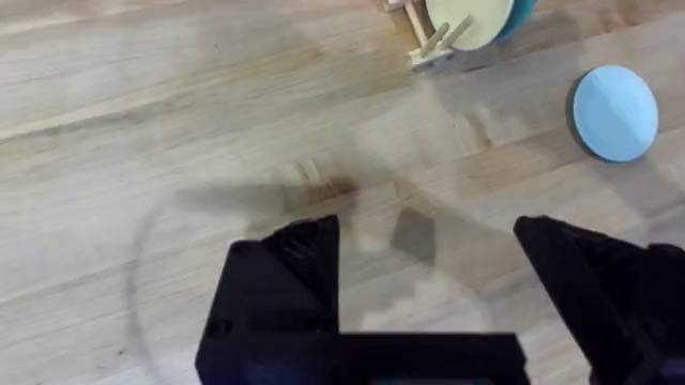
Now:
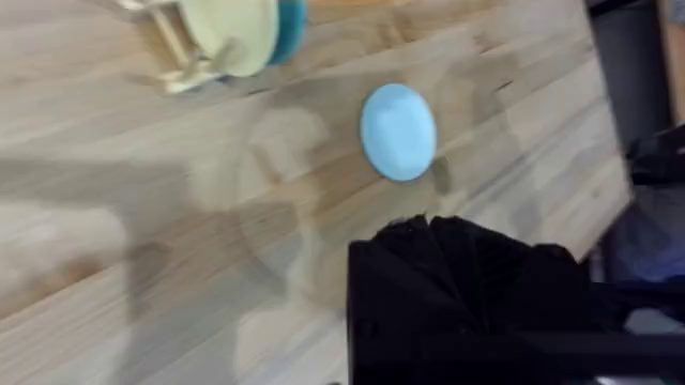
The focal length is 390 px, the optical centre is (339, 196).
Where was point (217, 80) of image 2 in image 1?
[447, 57]
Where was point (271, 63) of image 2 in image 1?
[500, 35]
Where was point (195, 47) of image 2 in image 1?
[433, 31]
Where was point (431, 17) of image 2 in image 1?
[662, 0]
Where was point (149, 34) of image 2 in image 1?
[400, 23]
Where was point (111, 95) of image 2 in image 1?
[372, 66]
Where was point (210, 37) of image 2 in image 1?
[448, 20]
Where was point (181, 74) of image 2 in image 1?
[421, 50]
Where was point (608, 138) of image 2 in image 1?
out of view
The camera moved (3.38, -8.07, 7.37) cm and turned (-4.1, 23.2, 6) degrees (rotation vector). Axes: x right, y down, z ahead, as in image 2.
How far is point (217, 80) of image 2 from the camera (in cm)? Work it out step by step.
In image 1: (447, 57)
Lens distortion: small
Without the rotation = (447, 57) rotated by (4.1, -23.2, -6) degrees = (270, 25)
Parallax in y = 25 - 80 = -55 px
Pixels from centre = 25 - 196 = -171 px
Depth = (focal length * move down - pixels from centre * move ahead) / parallax = (390 * (-8.07) - (-171) * 7.37) / (-55) = (-3147.3 - (-1260.27)) / (-55) = -1887.03 / (-55) = 34.3 cm
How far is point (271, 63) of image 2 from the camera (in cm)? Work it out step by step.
In image 1: (500, 35)
Lens distortion: small
Without the rotation = (500, 35) rotated by (4.1, -23.2, -6) degrees = (318, 6)
Parallax in y = 6 - 63 = -57 px
Pixels from centre = 6 - 196 = -190 px
Depth = (focal length * move down - pixels from centre * move ahead) / parallax = (390 * (-8.07) - (-190) * 7.37) / (-57) = (-3147.3 - (-1400.3)) / (-57) = -1747 / (-57) = 30.6 cm
